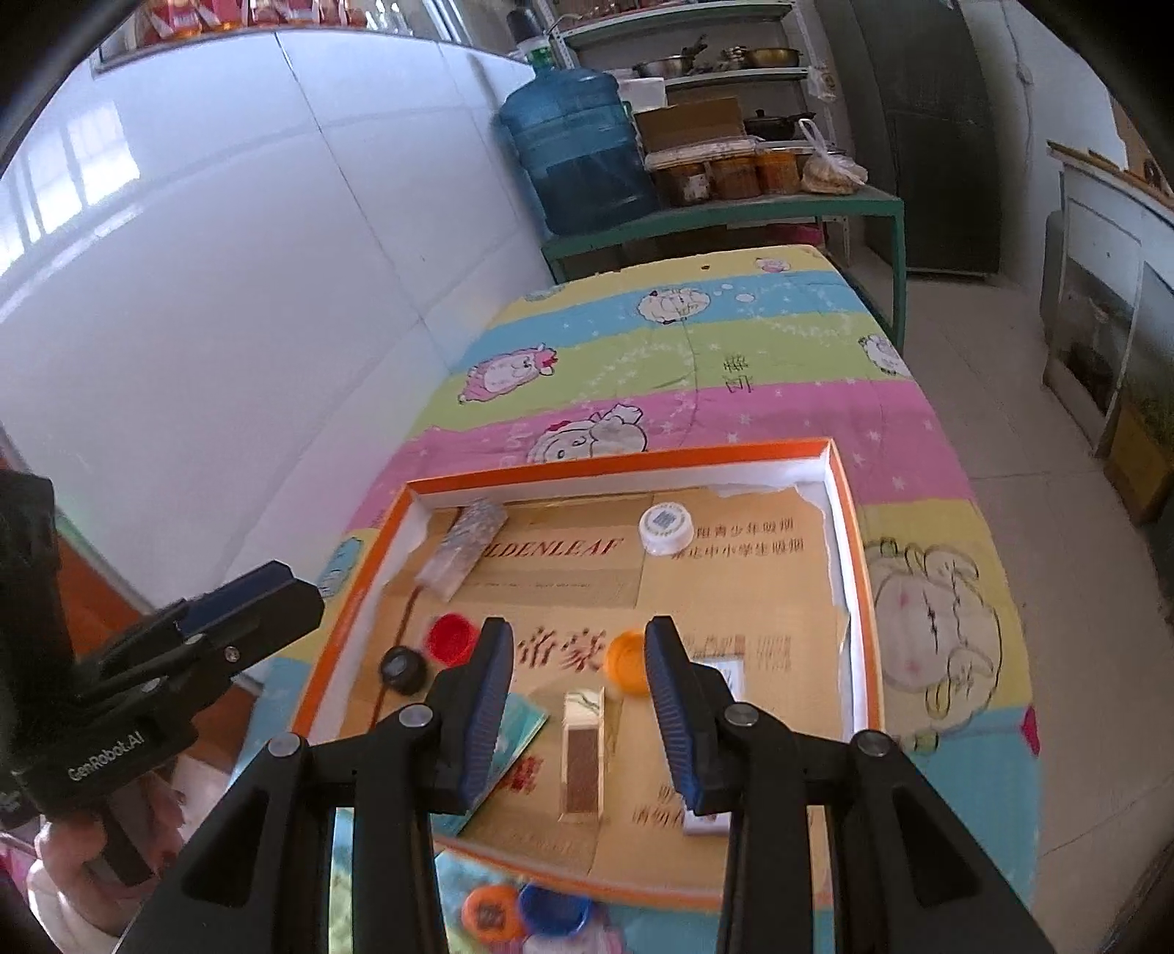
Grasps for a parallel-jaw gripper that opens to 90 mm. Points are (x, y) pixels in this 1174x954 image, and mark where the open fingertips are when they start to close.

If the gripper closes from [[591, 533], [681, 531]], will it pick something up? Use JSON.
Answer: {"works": false, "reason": "finger_hits_object"}

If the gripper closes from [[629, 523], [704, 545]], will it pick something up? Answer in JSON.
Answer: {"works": true}

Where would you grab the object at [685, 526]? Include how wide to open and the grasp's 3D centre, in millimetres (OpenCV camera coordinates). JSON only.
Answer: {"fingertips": [[623, 542], [708, 520]], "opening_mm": 50, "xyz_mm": [48, 11, 254]}

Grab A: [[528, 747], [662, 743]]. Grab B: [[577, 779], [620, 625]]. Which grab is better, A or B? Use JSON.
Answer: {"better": "A", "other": "finger_hits_object"}

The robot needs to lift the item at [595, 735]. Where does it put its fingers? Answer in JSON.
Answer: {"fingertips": [[550, 762], [635, 758]]}

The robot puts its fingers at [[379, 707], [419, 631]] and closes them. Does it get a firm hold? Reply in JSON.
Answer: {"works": true}

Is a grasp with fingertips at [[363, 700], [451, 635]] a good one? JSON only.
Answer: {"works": false, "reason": "blocked"}

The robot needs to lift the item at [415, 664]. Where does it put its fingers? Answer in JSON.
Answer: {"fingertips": [[373, 645], [444, 696]]}

